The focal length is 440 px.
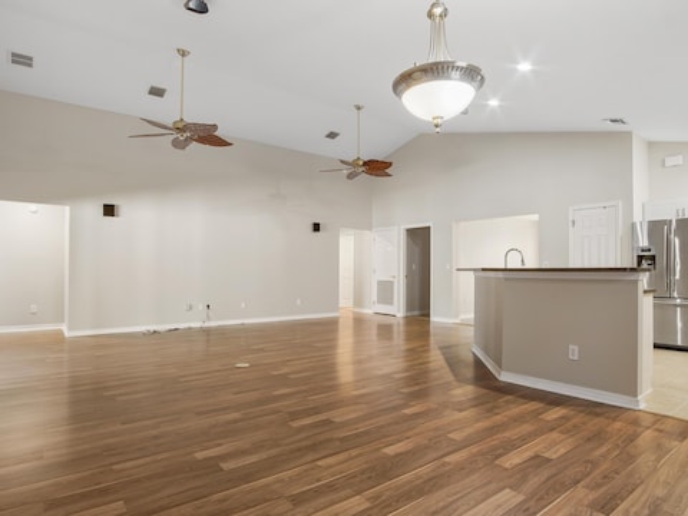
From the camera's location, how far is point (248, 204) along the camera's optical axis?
28.8ft

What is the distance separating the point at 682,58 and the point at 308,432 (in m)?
4.52

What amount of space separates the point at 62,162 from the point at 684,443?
323 inches

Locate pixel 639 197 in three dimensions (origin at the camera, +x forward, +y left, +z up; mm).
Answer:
(6475, -4395, 905)

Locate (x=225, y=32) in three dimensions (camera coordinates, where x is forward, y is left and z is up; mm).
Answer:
(4941, 1344, 2561)

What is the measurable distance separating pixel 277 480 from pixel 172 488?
516mm

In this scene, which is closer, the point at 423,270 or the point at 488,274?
the point at 488,274

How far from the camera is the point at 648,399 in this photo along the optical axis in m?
3.64

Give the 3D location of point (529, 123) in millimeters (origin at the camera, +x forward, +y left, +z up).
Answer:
(6896, -2935, 2121)

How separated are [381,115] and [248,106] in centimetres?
241

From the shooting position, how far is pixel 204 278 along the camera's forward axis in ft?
26.8

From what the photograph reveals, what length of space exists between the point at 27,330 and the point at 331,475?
766 centimetres

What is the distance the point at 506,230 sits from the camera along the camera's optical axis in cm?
1006

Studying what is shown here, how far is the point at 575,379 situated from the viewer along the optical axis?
372cm

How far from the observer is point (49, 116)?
22.1ft

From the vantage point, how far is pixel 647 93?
483 cm

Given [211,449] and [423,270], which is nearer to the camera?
[211,449]

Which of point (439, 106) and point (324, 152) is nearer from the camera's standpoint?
point (439, 106)

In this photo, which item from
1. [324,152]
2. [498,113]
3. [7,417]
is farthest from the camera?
[324,152]

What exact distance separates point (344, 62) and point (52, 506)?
5.24 m

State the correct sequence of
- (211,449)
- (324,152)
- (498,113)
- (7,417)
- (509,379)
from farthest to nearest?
(324,152) → (498,113) → (509,379) → (7,417) → (211,449)

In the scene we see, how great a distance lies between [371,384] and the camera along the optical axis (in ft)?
13.4

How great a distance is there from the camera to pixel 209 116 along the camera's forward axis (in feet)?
25.2
